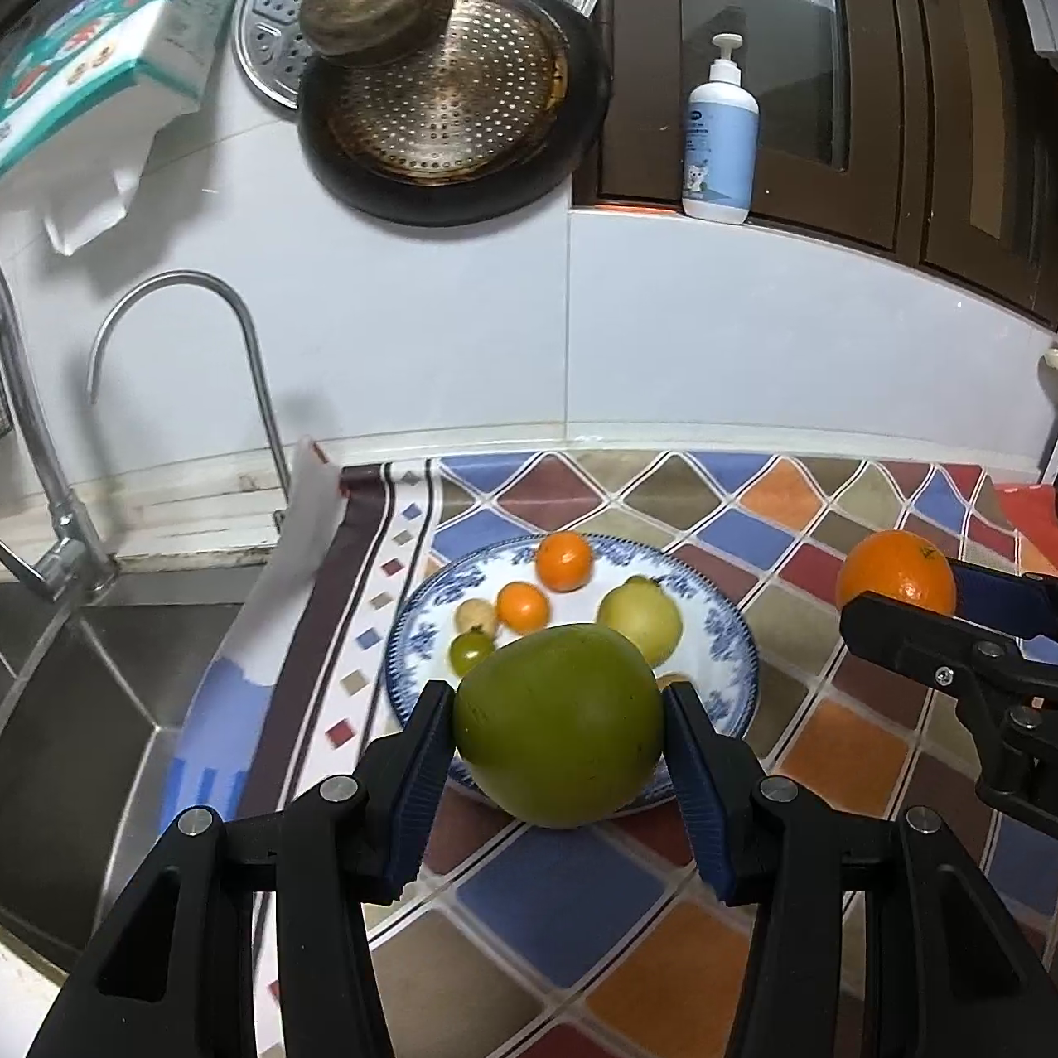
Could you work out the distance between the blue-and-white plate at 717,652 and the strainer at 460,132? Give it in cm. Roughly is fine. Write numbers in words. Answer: Thirty-eight centimetres
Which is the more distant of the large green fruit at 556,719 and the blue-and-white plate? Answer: The blue-and-white plate
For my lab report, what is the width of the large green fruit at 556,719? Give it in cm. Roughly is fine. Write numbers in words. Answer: Five centimetres
